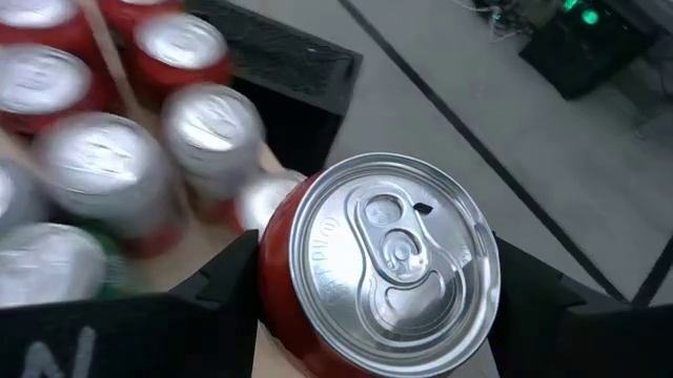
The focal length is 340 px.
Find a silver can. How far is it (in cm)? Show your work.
Position in the image: (211, 121)
Endpoints: (175, 159), (259, 117)
Apparent size = √((259 - 175)² + (159 - 117)²) = 94 px
Actual size ≈ 6.5 cm
Distance from the camera = focal length · actual size / apparent size = 340 · 6.5 / 94 = 23.5 cm
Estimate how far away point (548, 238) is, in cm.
156.4
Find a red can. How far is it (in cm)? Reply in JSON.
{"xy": [53, 88], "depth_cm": 21.4}
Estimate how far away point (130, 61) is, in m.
0.264
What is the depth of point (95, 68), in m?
0.257
